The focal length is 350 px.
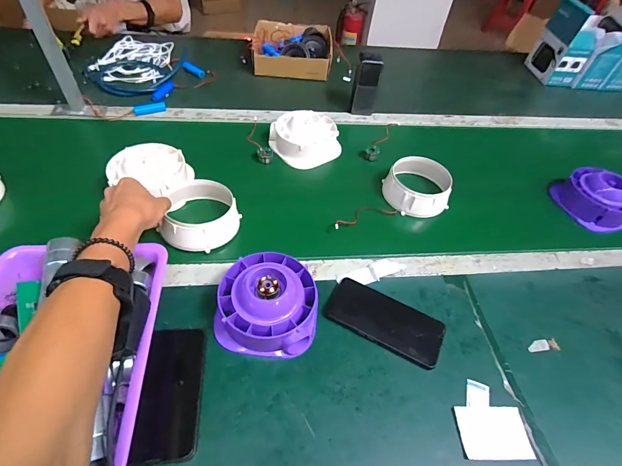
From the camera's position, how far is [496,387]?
443 millimetres

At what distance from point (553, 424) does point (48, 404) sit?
0.520 m

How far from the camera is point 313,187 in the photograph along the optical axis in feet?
2.573

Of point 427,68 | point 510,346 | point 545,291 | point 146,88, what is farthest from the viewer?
point 427,68

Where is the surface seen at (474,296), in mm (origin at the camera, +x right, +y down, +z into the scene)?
(256, 99, 541)

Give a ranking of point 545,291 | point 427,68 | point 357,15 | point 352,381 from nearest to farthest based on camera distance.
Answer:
point 352,381
point 545,291
point 427,68
point 357,15

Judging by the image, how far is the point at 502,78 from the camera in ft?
3.613

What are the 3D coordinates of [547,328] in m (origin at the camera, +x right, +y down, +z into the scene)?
(0.355, 0.143, 0.519)

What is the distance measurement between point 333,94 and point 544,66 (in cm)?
69.5

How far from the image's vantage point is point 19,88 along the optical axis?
78.4 centimetres

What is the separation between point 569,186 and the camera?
2.303 feet

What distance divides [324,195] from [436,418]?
49.3 centimetres

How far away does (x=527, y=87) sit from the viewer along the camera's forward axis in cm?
110.1

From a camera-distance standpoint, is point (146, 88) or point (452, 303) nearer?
point (452, 303)

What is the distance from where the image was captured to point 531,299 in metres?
0.548

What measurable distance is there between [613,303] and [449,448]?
0.383m

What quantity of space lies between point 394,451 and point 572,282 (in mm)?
430

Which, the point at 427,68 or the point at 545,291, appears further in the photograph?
the point at 427,68

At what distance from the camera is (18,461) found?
200 millimetres

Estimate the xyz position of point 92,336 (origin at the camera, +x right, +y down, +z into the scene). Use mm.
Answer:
(-176, 83, 278)

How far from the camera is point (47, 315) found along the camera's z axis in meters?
0.272

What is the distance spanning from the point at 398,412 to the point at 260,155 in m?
0.513

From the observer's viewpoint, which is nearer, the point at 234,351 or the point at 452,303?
the point at 234,351
